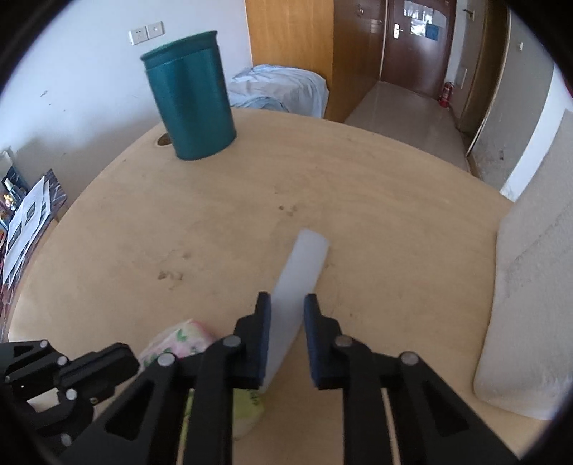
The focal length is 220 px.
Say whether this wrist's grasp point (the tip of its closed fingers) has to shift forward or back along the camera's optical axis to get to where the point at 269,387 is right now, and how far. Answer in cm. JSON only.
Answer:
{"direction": "back", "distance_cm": 2.2}

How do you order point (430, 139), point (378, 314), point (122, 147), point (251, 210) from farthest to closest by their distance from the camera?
point (430, 139) > point (122, 147) > point (251, 210) > point (378, 314)

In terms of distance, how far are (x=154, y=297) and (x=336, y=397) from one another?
0.142 m

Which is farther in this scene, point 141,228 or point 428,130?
point 428,130

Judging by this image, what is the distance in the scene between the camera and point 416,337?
0.115 m

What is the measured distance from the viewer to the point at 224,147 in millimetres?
235

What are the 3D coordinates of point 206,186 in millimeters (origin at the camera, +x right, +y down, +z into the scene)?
(-78, -56, 200)

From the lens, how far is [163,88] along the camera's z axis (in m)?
0.155

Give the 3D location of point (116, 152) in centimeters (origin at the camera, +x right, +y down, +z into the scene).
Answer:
(-77.7, -41.5, 71.1)

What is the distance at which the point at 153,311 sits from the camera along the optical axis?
134mm

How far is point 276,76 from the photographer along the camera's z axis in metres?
1.033

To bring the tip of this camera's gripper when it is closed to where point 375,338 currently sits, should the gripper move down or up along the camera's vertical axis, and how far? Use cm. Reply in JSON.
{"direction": "down", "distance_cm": 2.2}

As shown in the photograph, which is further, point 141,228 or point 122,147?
point 122,147

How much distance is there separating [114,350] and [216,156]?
0.710 ft

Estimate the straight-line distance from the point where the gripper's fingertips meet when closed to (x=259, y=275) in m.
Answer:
0.030

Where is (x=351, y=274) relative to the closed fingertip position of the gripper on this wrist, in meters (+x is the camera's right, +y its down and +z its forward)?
(0.043, -0.015, 0.014)

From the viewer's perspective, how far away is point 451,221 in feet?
0.535

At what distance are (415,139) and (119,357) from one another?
7.095ft

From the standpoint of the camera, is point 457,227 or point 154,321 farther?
point 457,227

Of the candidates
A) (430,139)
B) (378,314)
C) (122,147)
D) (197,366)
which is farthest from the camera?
(430,139)

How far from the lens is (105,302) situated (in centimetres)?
13.7

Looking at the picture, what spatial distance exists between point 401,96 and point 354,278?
3285 mm

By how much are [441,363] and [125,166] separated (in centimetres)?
42.4

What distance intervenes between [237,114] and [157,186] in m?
0.170

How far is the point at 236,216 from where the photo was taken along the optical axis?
17.6 centimetres

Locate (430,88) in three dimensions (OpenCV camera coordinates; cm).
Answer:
(220.4, -237.6, 218.2)

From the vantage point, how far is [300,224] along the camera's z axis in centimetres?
16.8
